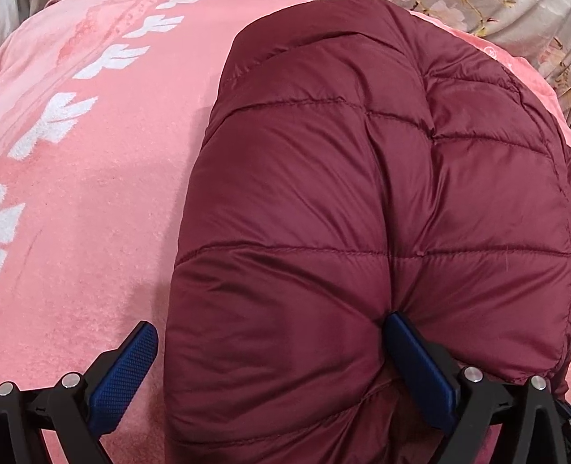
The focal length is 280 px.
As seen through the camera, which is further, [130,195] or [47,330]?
[130,195]

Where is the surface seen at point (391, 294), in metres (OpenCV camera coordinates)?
(0.043, 0.025, 0.105)

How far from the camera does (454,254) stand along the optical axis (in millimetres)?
98

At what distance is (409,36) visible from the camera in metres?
0.13

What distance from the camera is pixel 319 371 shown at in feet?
0.27

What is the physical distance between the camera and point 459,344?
8.6 cm

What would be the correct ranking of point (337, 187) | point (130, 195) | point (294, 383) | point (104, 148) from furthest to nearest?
point (104, 148) > point (130, 195) > point (337, 187) > point (294, 383)

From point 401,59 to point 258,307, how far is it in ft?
0.48

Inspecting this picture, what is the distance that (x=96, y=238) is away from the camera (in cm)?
14.2

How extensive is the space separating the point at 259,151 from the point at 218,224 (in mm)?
32

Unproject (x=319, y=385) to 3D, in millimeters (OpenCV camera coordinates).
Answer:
(12, 51, 80)

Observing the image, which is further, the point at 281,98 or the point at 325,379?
the point at 281,98

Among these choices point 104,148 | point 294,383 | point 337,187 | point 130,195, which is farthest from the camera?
point 104,148

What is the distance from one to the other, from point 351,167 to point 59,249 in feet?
0.58

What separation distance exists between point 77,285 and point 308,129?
150 millimetres

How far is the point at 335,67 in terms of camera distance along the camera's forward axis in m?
0.11

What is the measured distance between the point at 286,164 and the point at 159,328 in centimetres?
9.9

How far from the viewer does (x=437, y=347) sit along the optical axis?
79 mm

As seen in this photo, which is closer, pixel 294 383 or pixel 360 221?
pixel 294 383

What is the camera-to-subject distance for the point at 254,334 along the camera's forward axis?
0.270 ft

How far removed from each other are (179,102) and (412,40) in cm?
20.1

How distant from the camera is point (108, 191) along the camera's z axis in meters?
0.16

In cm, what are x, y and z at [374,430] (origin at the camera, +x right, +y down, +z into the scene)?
(3.3, 7.0, 7.5)
